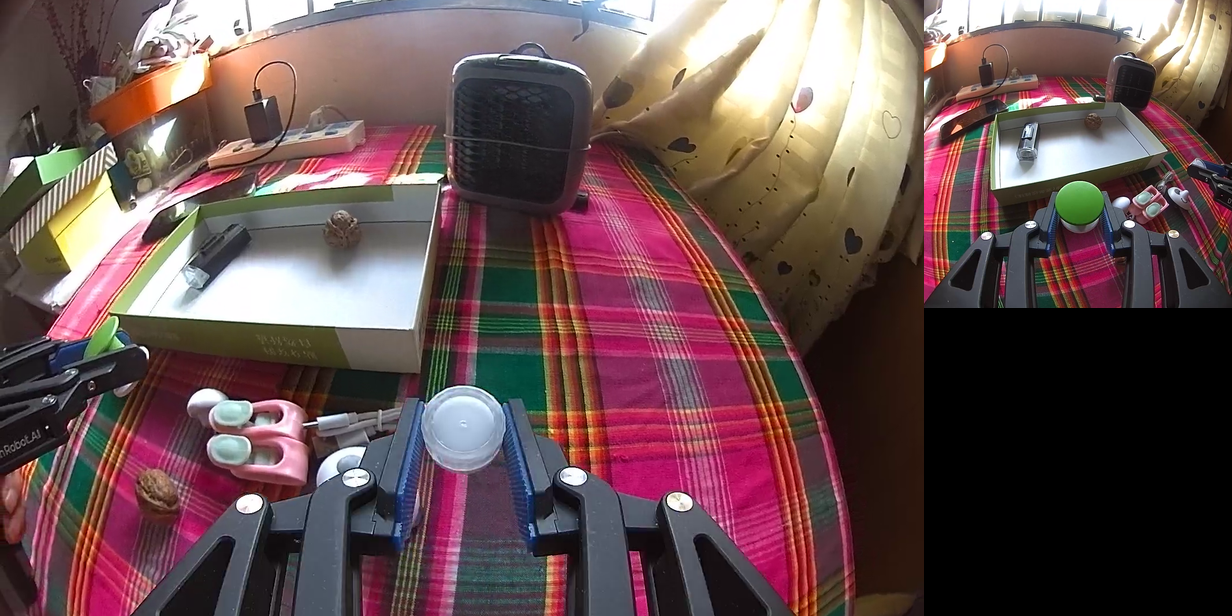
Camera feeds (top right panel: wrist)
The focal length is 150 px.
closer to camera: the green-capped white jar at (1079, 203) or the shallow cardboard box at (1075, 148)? the green-capped white jar
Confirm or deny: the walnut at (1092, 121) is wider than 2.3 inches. nope
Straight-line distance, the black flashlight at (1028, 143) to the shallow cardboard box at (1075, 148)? 2.8 inches
